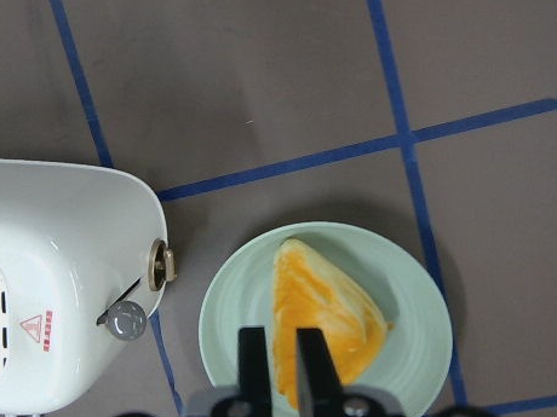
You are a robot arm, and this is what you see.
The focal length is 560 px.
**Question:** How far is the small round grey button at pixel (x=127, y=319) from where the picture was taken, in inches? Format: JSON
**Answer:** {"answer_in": 13.0}

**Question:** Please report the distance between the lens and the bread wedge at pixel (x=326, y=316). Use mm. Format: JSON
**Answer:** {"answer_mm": 418}

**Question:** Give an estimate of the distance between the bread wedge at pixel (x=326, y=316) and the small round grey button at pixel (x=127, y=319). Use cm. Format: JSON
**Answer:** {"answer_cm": 15.8}

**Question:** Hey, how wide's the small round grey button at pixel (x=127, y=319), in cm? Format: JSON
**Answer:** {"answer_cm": 2.4}

